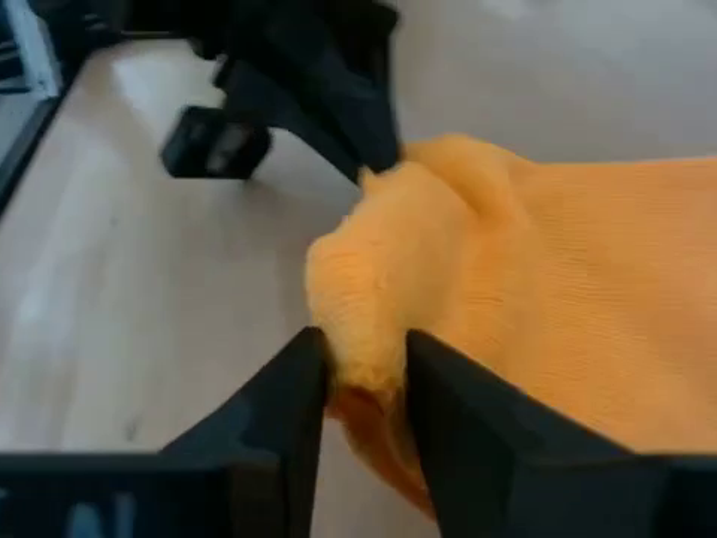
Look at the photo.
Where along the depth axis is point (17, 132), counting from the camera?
About 0.398 m
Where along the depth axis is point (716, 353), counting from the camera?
About 0.149 m
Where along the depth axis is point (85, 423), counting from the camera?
About 0.187 m
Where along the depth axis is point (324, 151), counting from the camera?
About 0.209 m
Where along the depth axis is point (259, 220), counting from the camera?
About 0.257 m
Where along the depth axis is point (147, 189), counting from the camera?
About 0.303 m
